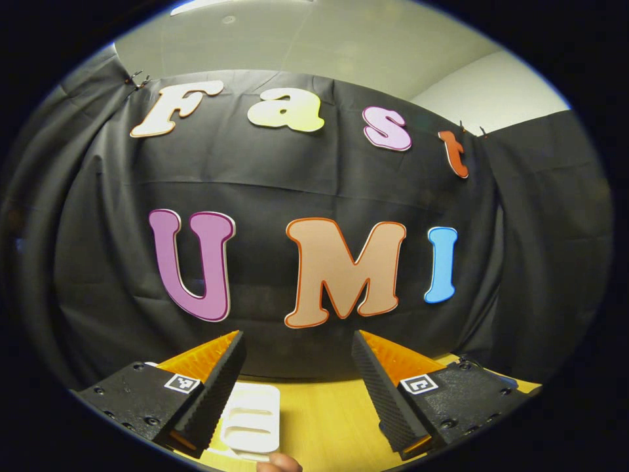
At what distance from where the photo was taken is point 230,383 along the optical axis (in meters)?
0.088

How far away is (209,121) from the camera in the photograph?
51.6 centimetres

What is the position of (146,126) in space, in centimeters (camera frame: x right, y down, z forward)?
(-57.7, -44.6, 45.5)

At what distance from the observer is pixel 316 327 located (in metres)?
0.499

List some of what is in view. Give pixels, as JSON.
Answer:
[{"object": "bookshelf", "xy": [250, 419]}]

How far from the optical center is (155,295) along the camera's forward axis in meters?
0.432

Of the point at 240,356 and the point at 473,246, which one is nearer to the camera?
the point at 240,356

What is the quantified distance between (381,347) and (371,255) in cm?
42.3

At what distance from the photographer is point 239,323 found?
18.24 inches

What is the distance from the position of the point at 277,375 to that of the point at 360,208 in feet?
1.994

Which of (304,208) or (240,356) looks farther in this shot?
(304,208)

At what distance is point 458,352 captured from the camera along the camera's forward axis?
2.042 feet

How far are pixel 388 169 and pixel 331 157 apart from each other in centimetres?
18.8

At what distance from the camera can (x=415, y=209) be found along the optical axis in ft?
1.945

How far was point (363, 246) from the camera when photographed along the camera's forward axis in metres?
0.526

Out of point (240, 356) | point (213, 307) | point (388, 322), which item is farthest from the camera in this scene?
point (388, 322)

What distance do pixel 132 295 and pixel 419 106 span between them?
137.7 centimetres

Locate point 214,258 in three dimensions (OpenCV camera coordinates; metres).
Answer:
(-0.201, 0.051, 0.386)
